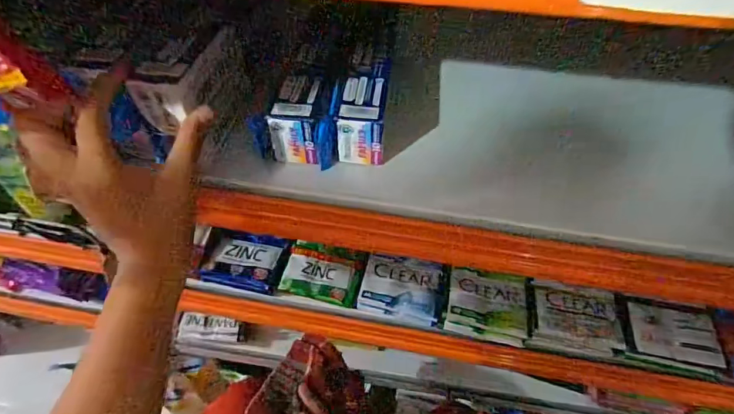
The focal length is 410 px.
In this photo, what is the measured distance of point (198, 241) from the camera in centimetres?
50.0

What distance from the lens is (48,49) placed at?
22.7 centimetres

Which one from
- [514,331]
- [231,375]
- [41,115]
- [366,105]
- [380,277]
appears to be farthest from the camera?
[231,375]

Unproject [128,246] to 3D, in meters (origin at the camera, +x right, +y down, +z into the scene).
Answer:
(-0.159, 0.026, 0.275)

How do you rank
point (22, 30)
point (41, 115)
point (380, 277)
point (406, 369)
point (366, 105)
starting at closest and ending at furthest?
1. point (22, 30)
2. point (41, 115)
3. point (366, 105)
4. point (380, 277)
5. point (406, 369)

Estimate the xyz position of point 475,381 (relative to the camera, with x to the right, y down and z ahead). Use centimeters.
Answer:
(15.4, 24.7, 58.3)

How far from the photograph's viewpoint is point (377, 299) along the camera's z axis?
18.37 inches

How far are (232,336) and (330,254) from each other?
0.682 feet

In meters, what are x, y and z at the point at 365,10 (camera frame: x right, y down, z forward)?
(-0.001, -0.166, 0.350)

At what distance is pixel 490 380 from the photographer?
577mm

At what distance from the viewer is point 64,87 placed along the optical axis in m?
0.237

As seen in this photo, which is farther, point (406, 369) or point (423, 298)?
point (406, 369)

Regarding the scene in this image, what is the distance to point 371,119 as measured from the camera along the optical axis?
12.52 inches

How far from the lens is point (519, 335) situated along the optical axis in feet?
1.431

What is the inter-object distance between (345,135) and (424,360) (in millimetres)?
401

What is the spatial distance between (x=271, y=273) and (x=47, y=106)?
0.293m

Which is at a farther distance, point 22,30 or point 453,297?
point 453,297

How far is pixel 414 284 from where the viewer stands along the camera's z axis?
1.554 feet

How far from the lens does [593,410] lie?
54.0 centimetres

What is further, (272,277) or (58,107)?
(272,277)

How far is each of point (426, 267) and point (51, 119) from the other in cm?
38.0

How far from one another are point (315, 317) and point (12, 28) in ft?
1.204

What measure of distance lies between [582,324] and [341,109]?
34.0 cm
